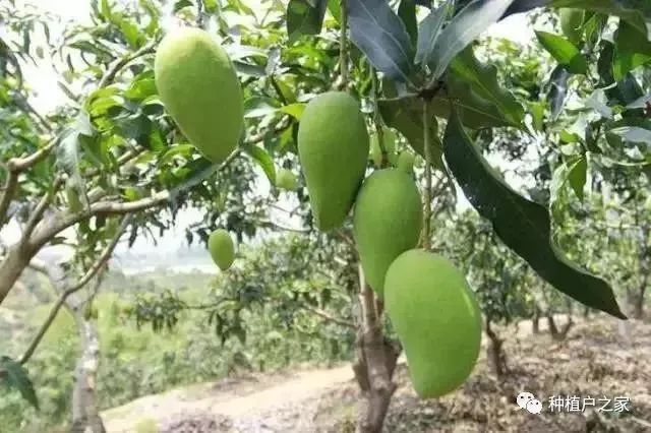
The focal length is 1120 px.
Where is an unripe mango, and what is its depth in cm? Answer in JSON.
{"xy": [433, 320], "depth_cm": 93.3}
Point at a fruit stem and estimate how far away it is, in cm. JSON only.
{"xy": [428, 177], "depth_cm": 94.5}
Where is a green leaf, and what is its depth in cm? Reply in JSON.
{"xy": [521, 222], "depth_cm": 96.9}
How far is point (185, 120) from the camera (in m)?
1.051
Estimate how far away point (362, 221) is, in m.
1.001
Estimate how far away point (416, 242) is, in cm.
100.2
